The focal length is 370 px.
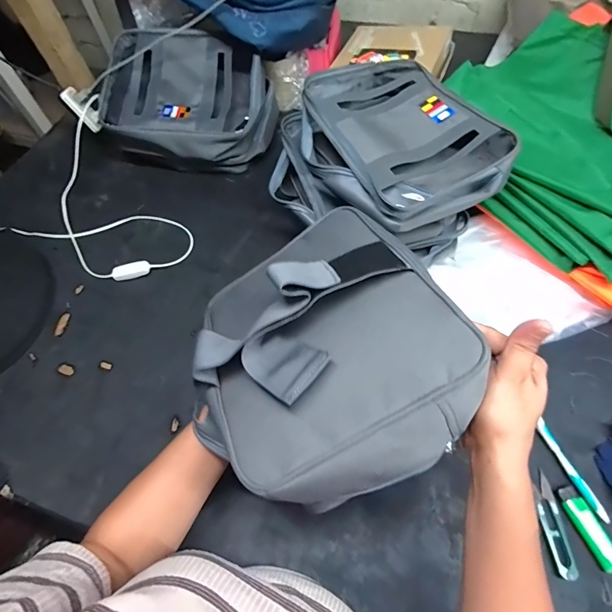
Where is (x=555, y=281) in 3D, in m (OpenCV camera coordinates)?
(0.349, -0.035, 0.517)

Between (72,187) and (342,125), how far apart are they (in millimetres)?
505

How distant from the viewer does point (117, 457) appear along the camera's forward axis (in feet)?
1.545

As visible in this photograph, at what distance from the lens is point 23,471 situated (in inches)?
18.13

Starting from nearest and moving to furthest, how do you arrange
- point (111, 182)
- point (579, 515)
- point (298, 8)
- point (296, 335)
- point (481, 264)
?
point (296, 335)
point (579, 515)
point (481, 264)
point (298, 8)
point (111, 182)

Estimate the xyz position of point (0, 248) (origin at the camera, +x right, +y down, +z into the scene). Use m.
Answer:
(-0.526, -0.099, 0.635)

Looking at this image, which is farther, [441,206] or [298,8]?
[298,8]

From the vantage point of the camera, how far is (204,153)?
664 millimetres

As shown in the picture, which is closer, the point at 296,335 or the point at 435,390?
the point at 435,390

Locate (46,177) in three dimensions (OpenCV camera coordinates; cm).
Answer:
(-49.7, -24.6, 70.7)

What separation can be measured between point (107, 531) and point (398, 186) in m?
0.493

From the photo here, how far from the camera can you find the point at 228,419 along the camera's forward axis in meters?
0.313

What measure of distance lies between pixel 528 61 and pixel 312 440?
797 mm

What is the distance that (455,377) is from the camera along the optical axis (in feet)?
0.869

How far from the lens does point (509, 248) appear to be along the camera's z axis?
578 mm

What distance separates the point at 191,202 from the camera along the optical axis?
0.687 m

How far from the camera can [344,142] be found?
1.639 feet

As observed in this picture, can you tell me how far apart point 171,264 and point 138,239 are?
0.297ft

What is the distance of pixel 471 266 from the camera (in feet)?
1.817

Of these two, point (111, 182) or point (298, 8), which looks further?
point (111, 182)

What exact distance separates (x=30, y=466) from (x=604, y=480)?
691 mm

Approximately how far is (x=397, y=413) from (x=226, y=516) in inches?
10.88

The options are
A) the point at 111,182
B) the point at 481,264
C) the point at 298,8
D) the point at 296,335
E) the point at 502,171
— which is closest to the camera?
the point at 296,335
